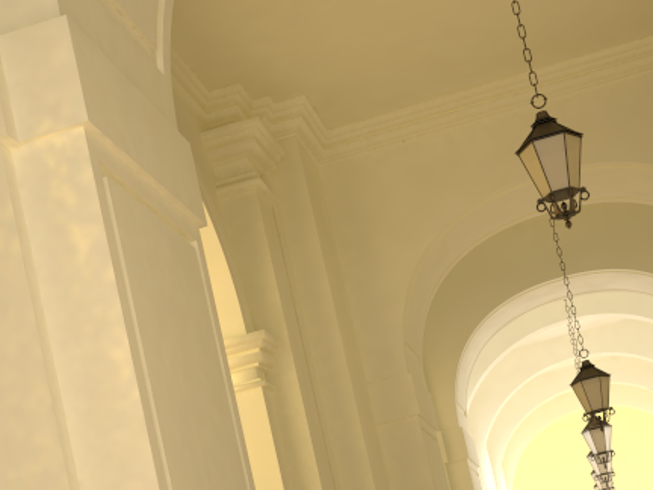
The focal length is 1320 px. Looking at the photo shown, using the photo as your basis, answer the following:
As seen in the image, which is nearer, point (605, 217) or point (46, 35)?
point (46, 35)

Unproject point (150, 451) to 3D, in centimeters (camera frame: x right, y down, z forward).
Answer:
(-65, 75, 484)

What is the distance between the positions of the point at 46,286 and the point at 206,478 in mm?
1020

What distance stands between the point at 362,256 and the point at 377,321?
2.27ft

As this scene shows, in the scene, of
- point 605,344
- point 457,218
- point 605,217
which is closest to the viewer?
point 457,218

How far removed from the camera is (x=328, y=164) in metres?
14.1

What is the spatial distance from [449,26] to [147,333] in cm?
766

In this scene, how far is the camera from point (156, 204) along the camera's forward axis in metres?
5.89

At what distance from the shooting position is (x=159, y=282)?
559 cm

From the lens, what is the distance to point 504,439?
30.2m

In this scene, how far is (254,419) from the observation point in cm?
1139

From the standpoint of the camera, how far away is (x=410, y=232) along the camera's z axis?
1372 cm

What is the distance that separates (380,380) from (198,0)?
4317 millimetres

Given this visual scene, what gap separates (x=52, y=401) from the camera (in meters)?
4.86

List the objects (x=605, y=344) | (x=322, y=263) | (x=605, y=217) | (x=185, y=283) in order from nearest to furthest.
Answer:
(x=185, y=283)
(x=322, y=263)
(x=605, y=217)
(x=605, y=344)

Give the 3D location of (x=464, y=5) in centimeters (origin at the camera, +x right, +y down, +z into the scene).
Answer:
(120, -201, 1200)

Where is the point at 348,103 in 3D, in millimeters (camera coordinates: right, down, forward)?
(219, -1335, 13440)

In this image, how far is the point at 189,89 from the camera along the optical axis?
39.7ft

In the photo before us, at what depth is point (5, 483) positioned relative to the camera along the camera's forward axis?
4.82 metres

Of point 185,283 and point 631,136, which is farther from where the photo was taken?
point 631,136

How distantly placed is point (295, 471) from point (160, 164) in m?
6.01

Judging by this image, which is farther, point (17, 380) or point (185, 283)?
point (185, 283)

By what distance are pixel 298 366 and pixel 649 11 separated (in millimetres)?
4685
